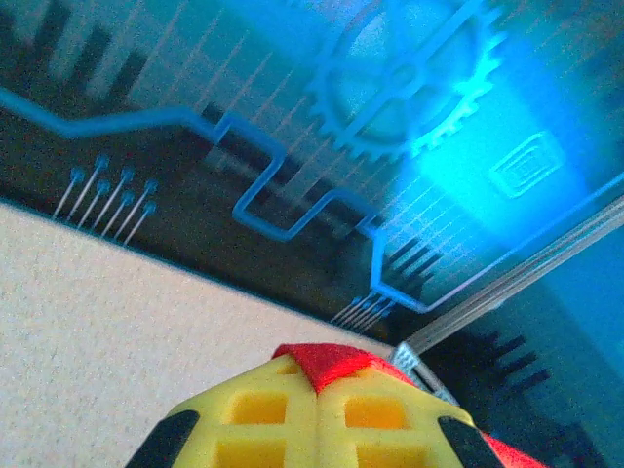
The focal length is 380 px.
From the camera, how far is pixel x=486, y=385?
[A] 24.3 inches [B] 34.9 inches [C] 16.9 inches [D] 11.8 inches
[B]

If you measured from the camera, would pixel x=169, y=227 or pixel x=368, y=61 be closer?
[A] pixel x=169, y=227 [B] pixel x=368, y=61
[B]

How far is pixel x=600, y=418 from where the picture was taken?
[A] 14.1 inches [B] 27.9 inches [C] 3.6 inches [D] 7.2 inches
[B]

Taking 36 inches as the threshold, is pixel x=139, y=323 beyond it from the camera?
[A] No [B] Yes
[A]

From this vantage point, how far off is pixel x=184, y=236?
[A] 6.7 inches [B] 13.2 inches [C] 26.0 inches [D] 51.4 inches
[C]

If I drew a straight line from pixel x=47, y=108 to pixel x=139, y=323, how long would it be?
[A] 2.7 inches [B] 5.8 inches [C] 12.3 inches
[C]

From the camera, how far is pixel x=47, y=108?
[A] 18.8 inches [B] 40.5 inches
[A]

